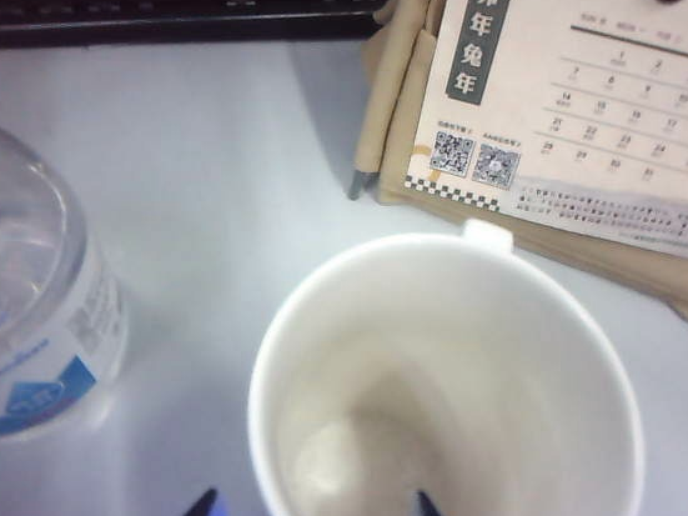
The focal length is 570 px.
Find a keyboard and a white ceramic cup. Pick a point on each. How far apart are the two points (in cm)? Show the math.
Keyboard: pixel (174, 9), depth ≈ 31.5 cm
White ceramic cup: pixel (462, 384), depth ≈ 18.3 cm
Offset across the image ≈ 22.8 cm
Depth offset = 31.5 - 18.3 = 13.2 cm
Total distance = sqrt(offset across the image^2 + depth offset^2) = sqrt(22.8^2 + 13.2^2) = 26.3 cm
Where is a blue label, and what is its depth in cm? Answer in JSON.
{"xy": [36, 397], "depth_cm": 19.2}
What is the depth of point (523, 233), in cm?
28.1
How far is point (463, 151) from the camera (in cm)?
26.5
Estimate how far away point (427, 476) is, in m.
0.226
